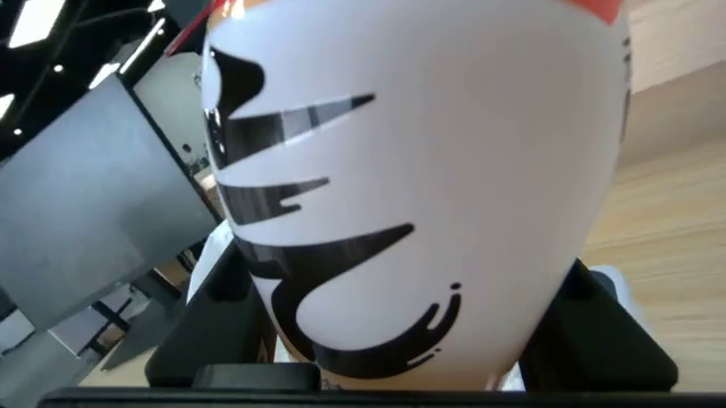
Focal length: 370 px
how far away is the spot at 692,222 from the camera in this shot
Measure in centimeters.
27.7 cm from the camera.
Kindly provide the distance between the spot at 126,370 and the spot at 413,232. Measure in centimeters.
Approximately 83.7 cm.
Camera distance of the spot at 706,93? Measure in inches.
It's roughly 15.2 in from the lens.
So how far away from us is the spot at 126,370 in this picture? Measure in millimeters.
I'd say 698 mm.
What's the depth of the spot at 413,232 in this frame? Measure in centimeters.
Close to 5.9 cm.
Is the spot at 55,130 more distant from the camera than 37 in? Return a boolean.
false
